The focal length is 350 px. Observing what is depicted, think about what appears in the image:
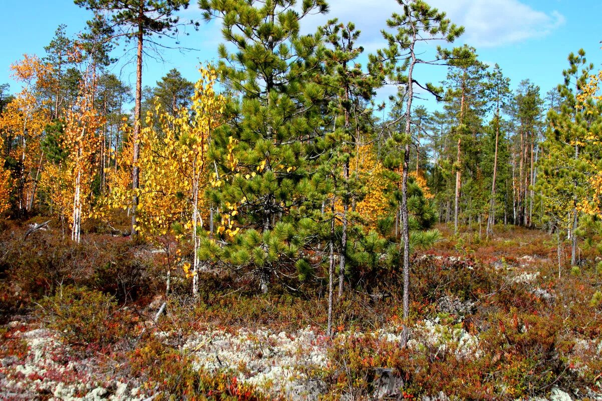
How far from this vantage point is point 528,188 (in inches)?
557

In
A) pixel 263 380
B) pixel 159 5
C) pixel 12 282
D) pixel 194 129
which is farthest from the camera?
pixel 159 5

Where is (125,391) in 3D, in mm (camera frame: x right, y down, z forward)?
(-1945, 2126, 3941)

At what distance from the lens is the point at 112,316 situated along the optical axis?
5.58 metres

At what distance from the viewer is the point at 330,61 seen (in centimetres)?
664

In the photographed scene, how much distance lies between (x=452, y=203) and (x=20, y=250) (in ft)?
130

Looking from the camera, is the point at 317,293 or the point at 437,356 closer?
the point at 437,356

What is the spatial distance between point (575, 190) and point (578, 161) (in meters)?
1.06

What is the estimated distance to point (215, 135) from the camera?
7.94 metres

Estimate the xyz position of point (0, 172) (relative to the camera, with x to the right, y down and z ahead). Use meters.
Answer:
(-13.25, -1.24, 15.66)

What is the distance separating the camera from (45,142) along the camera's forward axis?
20.3 meters

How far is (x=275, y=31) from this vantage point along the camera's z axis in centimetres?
779

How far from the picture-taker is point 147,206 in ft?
28.2

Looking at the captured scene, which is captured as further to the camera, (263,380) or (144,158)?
(144,158)

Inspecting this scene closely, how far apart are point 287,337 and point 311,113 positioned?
4.85 metres

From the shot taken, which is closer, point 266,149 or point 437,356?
point 437,356

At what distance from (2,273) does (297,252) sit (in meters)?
6.78

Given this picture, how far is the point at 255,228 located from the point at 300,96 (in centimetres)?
336

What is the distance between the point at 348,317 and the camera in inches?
282

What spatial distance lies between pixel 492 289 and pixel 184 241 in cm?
760

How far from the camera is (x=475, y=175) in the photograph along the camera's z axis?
3142 cm

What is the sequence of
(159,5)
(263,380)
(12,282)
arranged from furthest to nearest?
(159,5)
(12,282)
(263,380)

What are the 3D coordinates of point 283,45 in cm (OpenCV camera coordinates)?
(-38, -346, 790)
